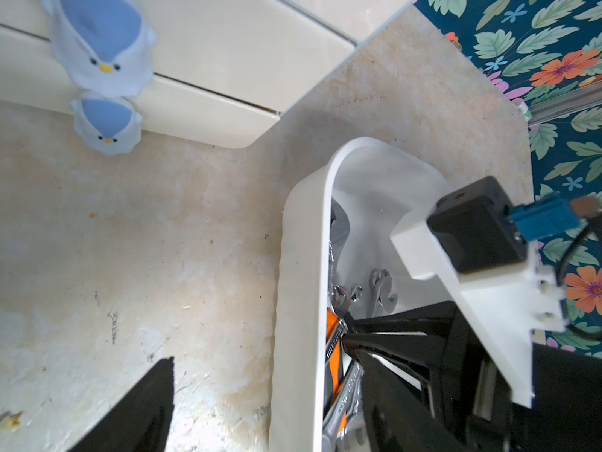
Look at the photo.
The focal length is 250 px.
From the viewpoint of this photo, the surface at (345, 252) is 0.237m away.
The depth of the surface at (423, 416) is 0.076m.
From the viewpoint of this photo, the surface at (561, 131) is 0.623m away.
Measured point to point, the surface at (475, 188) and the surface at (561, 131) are 0.735m apart.
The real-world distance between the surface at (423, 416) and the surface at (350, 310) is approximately 0.150m.
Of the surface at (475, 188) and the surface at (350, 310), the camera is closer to the surface at (475, 188).
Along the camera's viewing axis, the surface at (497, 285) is 0.111m out.
